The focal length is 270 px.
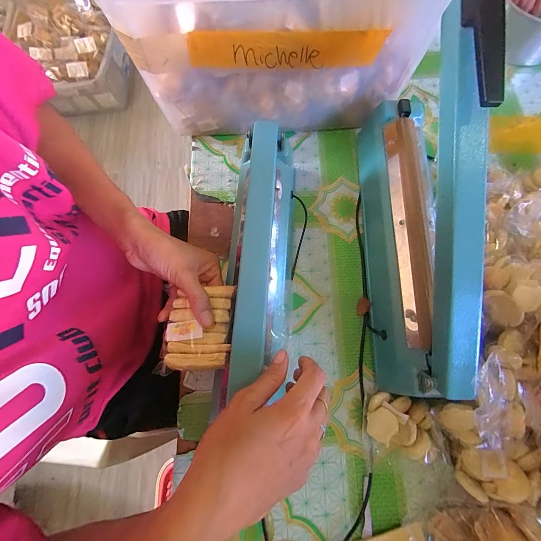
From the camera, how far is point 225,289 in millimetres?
295

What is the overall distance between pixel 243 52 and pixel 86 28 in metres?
1.356

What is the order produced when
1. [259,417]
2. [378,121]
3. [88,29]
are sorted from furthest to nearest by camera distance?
[88,29] > [378,121] > [259,417]

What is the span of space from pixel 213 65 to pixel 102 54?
1.218 meters

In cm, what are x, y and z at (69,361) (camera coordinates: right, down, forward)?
(-17.9, 8.0, 26.0)

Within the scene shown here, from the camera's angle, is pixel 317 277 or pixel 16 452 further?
pixel 317 277

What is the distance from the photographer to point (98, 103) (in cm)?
122.8

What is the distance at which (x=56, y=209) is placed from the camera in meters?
0.293

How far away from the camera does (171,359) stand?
27.3cm

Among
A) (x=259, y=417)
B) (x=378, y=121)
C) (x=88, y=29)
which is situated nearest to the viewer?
(x=259, y=417)

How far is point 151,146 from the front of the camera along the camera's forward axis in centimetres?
123.4

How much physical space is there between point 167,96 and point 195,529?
46.4cm

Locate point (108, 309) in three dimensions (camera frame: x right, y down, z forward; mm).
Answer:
(-193, 46, 343)

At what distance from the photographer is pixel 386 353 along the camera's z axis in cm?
33.4

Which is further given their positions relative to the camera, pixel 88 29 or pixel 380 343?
pixel 88 29

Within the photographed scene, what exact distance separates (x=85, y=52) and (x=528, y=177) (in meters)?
1.547

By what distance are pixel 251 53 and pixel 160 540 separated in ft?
1.447

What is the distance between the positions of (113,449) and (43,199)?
446 millimetres

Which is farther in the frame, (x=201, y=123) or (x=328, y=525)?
(x=201, y=123)

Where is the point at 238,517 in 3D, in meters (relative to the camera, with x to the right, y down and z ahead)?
(-0.019, 0.151, 0.178)

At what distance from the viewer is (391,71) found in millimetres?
355

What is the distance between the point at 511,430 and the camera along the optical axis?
26.4 centimetres

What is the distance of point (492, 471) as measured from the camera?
0.269 m
